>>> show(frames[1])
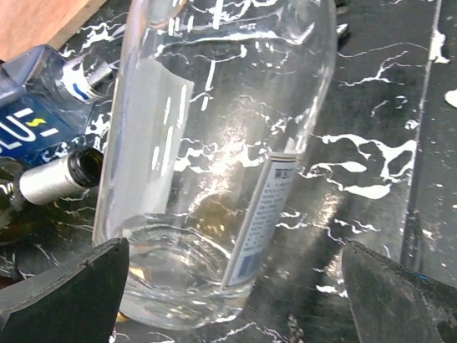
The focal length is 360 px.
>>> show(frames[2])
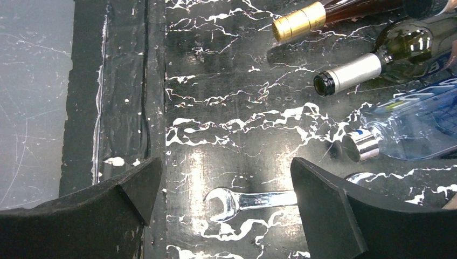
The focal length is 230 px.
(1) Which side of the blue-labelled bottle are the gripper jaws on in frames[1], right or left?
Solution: right
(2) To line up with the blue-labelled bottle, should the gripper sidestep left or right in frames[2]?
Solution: right
